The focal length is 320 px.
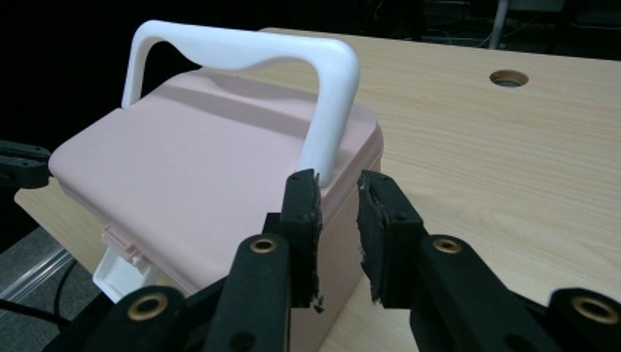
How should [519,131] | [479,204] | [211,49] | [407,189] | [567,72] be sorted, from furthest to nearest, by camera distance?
[567,72]
[519,131]
[407,189]
[479,204]
[211,49]

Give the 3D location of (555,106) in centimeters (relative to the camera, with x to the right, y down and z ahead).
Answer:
(31.4, -8.8, 40.3)

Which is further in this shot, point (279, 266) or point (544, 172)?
point (544, 172)

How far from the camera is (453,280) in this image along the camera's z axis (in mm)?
59

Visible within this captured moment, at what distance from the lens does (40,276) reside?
3.684ft

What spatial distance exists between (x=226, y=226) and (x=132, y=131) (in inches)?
5.22

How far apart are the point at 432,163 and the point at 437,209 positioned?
0.067m

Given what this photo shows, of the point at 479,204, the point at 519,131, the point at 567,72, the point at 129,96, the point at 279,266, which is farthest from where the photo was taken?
the point at 567,72

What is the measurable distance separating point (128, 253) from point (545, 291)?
0.308m

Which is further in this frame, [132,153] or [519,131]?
[519,131]

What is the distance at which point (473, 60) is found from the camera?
1.680 ft

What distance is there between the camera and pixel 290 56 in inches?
7.01

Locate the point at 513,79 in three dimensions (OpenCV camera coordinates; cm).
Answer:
(30.9, -14.5, 48.1)

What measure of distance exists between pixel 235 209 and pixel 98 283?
4.72 inches

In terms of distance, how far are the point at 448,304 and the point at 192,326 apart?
0.049 meters

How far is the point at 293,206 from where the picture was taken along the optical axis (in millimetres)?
83

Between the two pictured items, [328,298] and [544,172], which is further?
[544,172]

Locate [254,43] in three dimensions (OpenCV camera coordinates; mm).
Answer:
(-33, -79, 190)

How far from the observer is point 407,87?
0.489 m

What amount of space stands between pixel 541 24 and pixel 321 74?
6.889ft

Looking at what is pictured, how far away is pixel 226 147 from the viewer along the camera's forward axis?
204mm

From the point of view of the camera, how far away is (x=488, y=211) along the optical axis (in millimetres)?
313

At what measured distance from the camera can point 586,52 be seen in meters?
1.514
